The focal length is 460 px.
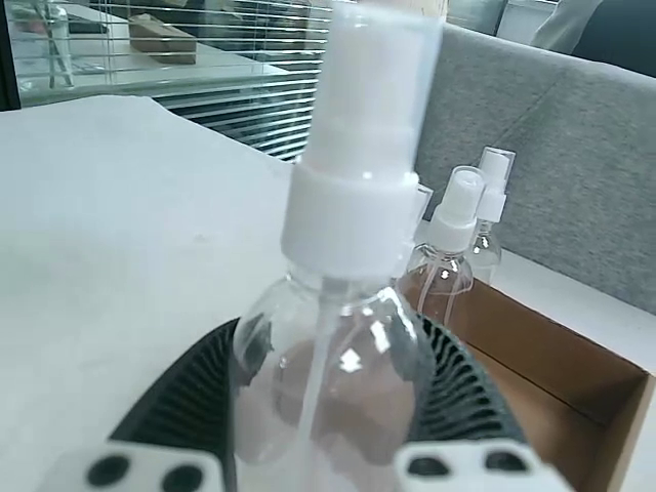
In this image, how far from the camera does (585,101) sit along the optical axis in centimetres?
41.5

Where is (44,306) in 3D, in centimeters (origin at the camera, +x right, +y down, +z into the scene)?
(-21.2, 4.4, 33.6)

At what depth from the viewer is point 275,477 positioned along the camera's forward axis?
0.339ft

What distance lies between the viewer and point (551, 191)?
467 millimetres

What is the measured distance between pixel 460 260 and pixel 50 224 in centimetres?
35.9

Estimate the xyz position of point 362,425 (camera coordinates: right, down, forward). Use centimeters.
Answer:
(0.5, 3.8, 9.9)

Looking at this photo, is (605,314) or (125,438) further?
(605,314)

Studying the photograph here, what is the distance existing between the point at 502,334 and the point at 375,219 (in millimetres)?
300

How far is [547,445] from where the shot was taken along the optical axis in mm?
299

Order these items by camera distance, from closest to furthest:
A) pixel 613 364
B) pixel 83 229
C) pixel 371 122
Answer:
pixel 371 122, pixel 613 364, pixel 83 229

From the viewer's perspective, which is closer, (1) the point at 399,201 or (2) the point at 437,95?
(1) the point at 399,201

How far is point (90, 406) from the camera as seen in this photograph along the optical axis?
275mm

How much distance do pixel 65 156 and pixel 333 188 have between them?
55.2 cm

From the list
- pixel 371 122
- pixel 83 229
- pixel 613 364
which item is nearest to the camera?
pixel 371 122

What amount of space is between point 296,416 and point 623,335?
0.419m

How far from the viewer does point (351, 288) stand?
0.094m

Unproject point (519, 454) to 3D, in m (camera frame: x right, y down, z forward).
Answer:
(0.030, 0.035, 0.077)

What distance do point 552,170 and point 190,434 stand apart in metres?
0.456

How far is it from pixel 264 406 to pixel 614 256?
45.4 cm

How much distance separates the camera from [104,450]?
0.247 ft

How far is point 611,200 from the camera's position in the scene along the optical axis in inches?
17.17

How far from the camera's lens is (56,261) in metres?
0.380

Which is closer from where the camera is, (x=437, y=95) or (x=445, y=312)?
(x=445, y=312)
